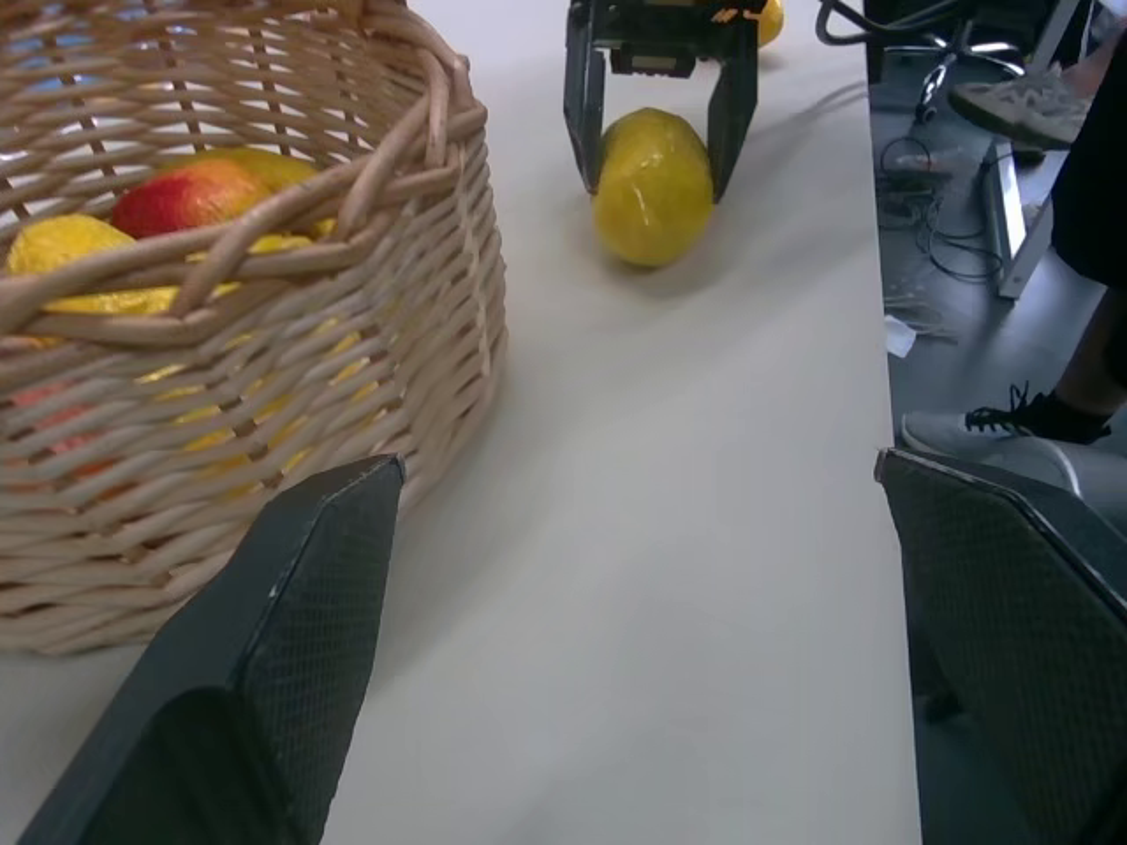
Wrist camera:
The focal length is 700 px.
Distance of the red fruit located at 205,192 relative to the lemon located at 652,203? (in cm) Roughly 15.9 centimeters
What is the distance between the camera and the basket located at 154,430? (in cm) Roughly 12.8 centimeters
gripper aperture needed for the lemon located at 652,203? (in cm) Roughly 4.6 centimeters
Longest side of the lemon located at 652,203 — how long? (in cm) Roughly 6.6 centimeters
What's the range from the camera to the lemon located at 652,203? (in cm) Roughly 27.1 centimeters
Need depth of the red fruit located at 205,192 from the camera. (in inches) Roughly 8.9 inches
